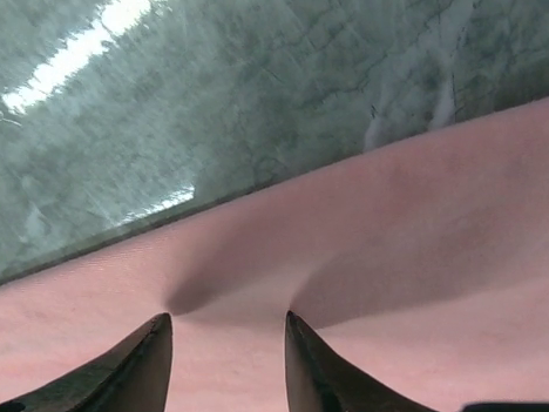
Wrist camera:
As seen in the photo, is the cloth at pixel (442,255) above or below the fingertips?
The cloth at pixel (442,255) appears above the fingertips in the photo.
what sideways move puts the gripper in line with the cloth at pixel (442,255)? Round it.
From here, 0.06 m right.
